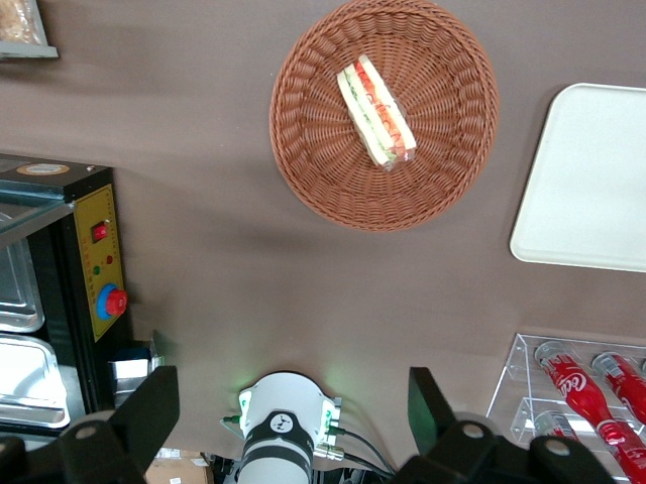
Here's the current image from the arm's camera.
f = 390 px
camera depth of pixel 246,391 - 0.745 metres
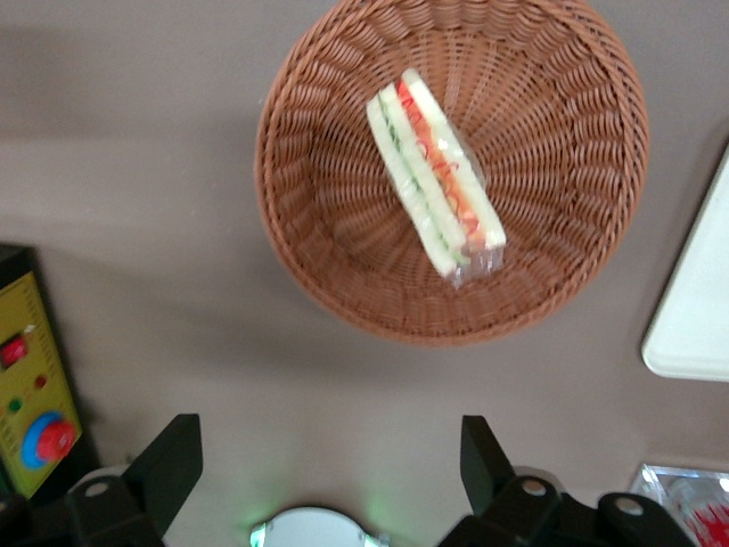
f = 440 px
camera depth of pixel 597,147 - 0.336 metres
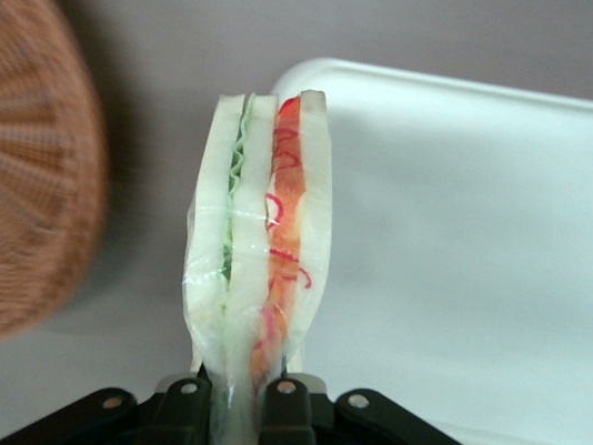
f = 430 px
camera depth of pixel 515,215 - 0.271 metres
